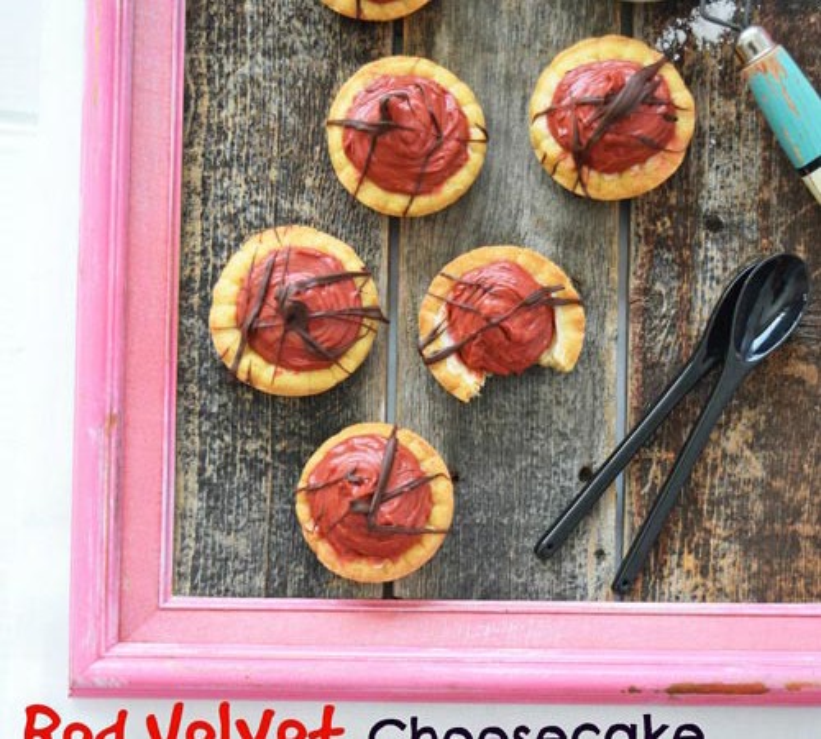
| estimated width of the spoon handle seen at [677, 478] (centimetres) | 0.7 |
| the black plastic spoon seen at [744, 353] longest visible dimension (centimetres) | 15.4 |
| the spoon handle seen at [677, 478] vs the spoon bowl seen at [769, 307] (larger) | spoon handle |
